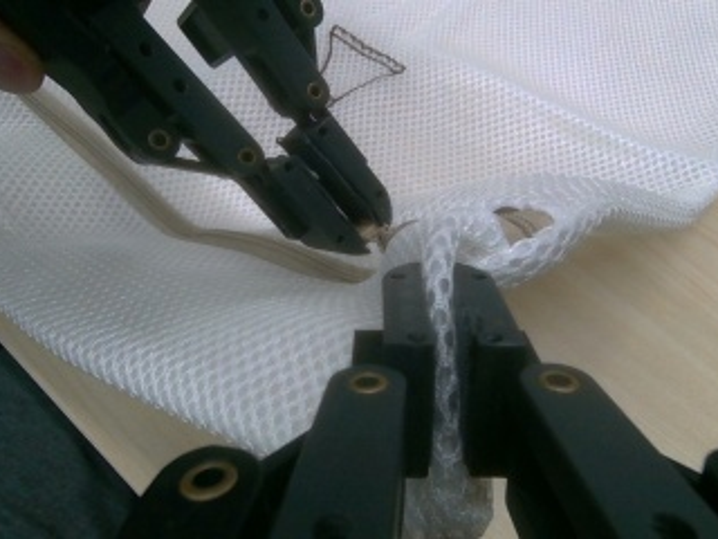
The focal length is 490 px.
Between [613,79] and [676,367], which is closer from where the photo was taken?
[676,367]

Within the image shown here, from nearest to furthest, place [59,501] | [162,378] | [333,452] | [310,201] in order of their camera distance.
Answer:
[333,452] → [162,378] → [310,201] → [59,501]

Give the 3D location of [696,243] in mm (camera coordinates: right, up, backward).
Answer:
(164, 13, -227)

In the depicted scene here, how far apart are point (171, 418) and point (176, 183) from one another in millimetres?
112

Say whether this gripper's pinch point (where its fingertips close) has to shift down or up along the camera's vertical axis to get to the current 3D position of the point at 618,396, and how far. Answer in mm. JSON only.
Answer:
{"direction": "down", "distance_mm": 47}

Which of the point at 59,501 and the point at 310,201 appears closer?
the point at 310,201

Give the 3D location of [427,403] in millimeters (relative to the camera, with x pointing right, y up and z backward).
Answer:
(11, -21, -76)

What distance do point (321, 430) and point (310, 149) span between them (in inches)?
4.40

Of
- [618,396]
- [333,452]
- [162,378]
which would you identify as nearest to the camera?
[333,452]

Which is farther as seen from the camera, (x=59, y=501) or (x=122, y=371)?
(x=59, y=501)

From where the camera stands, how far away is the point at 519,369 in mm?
73

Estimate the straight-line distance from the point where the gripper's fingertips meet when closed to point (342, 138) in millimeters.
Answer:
71

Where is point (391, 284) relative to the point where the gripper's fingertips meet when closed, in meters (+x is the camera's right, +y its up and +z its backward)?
(-0.009, 0.004, 0.016)

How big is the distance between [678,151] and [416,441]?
0.788 ft

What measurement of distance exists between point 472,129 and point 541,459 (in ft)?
0.742

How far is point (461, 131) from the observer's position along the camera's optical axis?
10.17 inches

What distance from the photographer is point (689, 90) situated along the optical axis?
263 mm

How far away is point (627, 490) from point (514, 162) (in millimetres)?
222

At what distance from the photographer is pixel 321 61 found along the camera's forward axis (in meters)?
0.279

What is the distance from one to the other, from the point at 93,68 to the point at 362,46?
18.6cm

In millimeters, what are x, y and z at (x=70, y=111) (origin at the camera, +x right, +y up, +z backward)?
(-150, 82, -261)

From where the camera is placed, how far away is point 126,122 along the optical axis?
0.138m

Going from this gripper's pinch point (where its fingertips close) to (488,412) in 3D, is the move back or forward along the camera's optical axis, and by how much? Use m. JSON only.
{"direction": "back", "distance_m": 0.037}

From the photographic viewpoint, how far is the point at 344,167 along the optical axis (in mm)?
159

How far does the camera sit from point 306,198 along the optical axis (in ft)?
0.511

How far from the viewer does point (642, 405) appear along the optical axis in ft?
0.647

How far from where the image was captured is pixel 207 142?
0.143 metres
